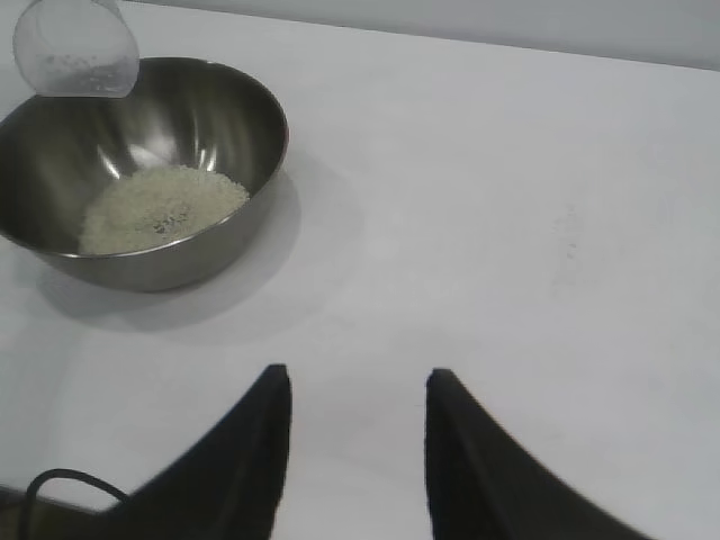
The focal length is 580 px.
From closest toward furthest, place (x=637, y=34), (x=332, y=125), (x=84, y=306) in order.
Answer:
1. (x=84, y=306)
2. (x=332, y=125)
3. (x=637, y=34)

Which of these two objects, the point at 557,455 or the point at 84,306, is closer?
the point at 557,455

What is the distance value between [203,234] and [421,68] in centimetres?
35.2

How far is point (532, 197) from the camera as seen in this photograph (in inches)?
18.56

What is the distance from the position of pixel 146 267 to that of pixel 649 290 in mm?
338

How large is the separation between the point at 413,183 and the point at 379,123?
89 mm

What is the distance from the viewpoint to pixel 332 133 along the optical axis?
1.742 ft

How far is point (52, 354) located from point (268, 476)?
0.337 m

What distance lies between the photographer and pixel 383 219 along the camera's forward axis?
456 mm

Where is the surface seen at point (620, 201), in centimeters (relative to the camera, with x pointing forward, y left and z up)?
(46.8, -20.7, 4.5)

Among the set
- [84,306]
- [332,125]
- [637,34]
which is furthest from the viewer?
[637,34]

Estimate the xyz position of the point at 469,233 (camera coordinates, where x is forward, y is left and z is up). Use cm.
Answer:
(44.5, -8.2, 1.9)

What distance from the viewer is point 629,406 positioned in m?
0.351

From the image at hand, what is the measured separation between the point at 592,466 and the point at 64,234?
0.384 metres

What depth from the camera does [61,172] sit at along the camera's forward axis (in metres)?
0.442

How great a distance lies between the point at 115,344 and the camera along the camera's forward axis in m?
0.380

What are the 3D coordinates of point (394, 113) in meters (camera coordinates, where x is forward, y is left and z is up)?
(0.550, -0.029, 0.138)

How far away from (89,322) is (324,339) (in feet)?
0.524

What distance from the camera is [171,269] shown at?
0.365m

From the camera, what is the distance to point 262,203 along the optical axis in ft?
1.250

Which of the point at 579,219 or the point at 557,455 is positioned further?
the point at 579,219

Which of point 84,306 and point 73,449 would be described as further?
point 84,306

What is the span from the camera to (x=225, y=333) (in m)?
0.386
